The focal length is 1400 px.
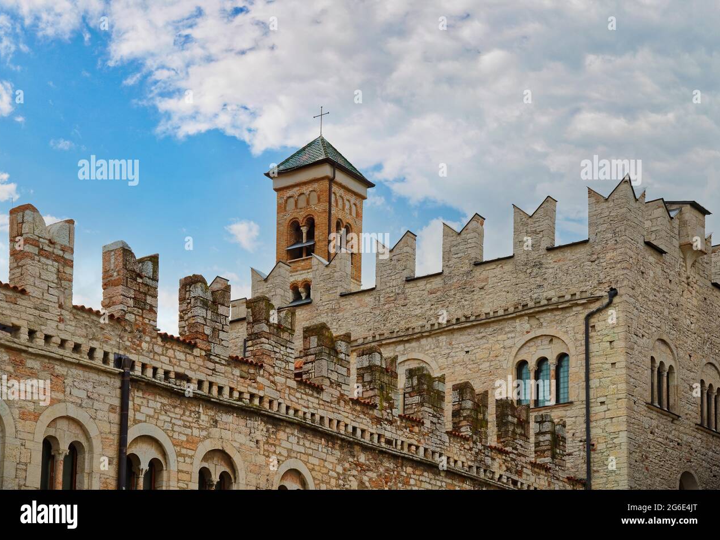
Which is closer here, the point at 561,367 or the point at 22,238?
the point at 22,238

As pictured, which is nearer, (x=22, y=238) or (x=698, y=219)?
(x=22, y=238)

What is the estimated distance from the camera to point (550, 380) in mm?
36035

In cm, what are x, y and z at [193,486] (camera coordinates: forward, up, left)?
(2373, -367, 283)

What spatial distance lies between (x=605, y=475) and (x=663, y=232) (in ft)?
24.3

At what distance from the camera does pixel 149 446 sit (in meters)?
23.1

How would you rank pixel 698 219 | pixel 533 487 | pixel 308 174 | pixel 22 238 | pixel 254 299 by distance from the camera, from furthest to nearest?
pixel 308 174 → pixel 698 219 → pixel 533 487 → pixel 254 299 → pixel 22 238

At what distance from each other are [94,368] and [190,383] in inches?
88.0

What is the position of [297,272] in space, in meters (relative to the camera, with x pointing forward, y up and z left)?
(48.34, -0.10, 2.16)

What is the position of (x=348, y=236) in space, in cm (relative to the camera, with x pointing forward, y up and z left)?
(5581, 135, 44)

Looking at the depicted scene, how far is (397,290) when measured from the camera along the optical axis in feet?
129

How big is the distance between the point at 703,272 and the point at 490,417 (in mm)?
7810

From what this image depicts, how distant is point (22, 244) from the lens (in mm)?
21386

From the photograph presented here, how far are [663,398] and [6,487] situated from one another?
68.5 feet

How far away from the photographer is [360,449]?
91.6ft

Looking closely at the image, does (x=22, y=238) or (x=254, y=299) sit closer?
(x=22, y=238)

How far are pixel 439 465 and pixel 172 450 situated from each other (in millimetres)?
8320

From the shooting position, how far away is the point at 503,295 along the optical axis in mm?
37253

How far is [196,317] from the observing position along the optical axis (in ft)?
80.4

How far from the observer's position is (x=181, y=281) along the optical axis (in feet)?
80.6

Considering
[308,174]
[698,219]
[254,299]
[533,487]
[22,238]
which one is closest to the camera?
[22,238]

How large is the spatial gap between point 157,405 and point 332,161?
3057 cm

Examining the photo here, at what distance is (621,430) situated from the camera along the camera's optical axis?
113ft
